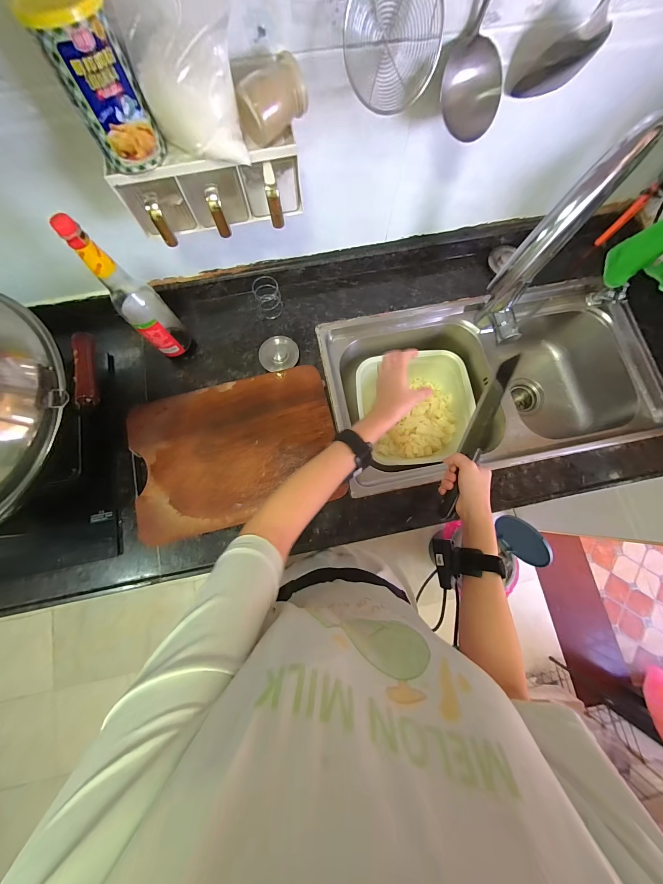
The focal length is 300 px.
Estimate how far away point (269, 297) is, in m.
0.607
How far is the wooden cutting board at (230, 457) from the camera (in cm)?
57.5
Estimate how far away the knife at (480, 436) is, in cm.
51.4
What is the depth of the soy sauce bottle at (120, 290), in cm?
49.5
